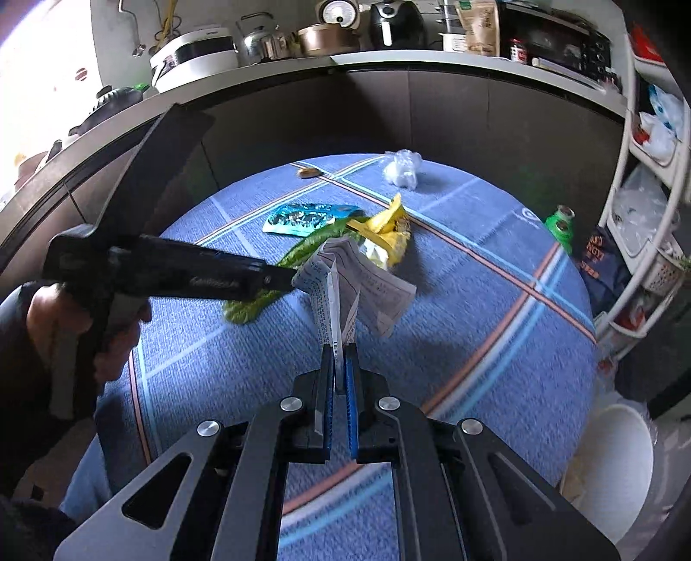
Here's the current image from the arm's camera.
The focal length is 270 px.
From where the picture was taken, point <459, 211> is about 0.274 m away.
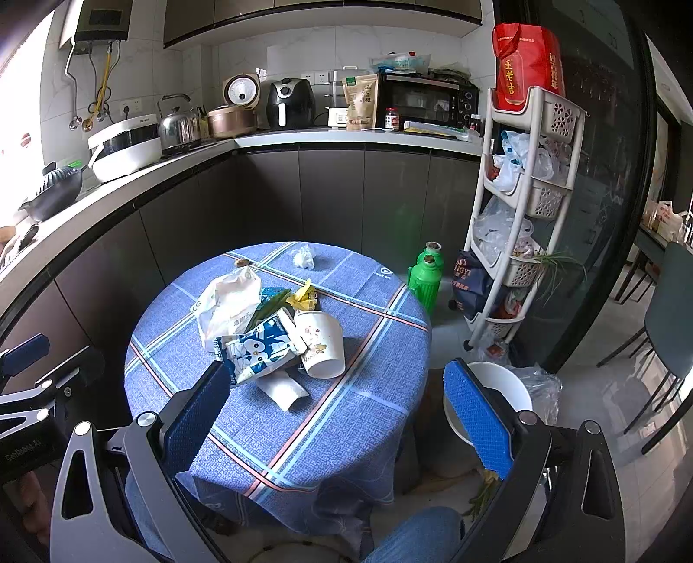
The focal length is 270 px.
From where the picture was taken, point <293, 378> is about 0.359 m away.
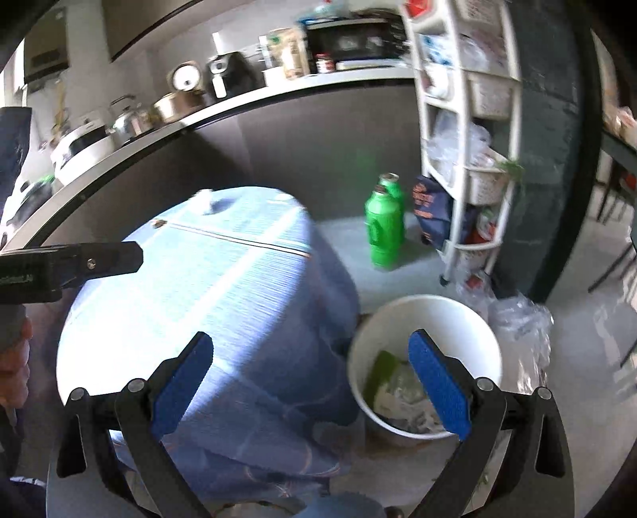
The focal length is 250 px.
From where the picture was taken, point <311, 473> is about 0.307 m away.
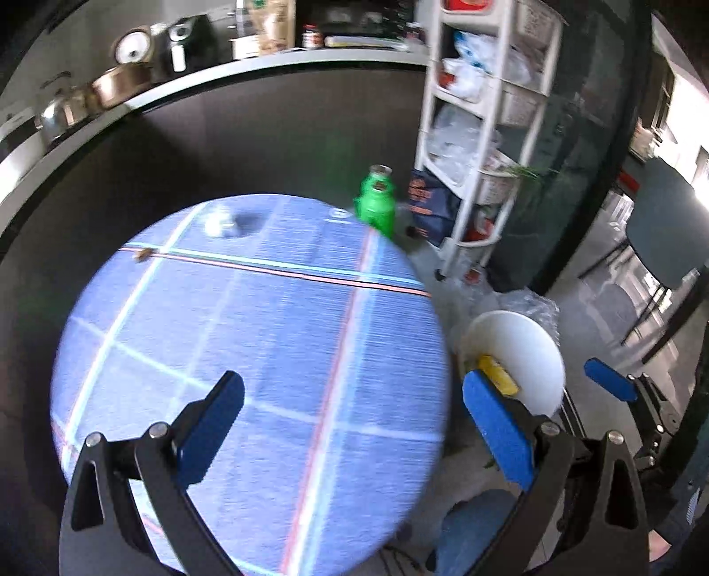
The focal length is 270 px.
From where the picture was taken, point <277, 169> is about 1.003 m away.
